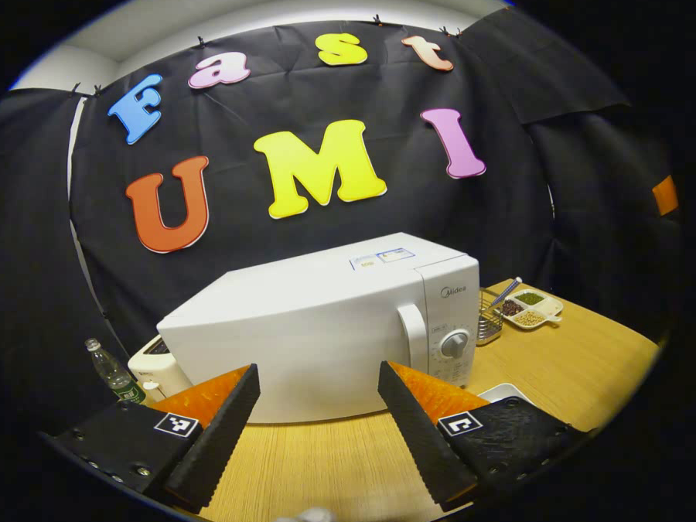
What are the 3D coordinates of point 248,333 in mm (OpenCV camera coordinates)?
(-103, 88, 235)

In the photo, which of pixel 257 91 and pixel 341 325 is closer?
pixel 341 325

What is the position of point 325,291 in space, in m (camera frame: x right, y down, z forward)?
(-0.022, 0.037, 0.253)

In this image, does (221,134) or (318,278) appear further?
(221,134)

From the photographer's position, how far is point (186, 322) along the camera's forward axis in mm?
226

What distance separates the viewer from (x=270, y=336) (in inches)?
9.38

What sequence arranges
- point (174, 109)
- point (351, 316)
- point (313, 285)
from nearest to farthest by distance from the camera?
point (351, 316), point (313, 285), point (174, 109)

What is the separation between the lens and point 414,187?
0.686 meters

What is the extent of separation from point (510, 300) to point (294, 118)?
0.814 m

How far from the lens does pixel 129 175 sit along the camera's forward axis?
0.504 metres

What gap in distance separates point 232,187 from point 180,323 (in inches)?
20.14

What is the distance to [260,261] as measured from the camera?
645 mm

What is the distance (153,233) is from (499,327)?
0.907 metres

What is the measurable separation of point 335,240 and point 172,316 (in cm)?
49.2

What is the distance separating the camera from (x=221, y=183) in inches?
23.48

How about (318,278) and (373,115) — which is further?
(373,115)

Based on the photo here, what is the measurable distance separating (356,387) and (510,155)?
3.013 feet

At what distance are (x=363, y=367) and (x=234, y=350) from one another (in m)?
0.147

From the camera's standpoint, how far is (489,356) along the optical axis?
36.5 cm

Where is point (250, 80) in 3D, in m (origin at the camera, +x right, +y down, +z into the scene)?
(-0.301, -0.683, 0.555)

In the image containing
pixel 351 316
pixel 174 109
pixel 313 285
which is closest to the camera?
pixel 351 316

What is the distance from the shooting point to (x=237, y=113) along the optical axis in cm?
57.3

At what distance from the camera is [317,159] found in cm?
64.6
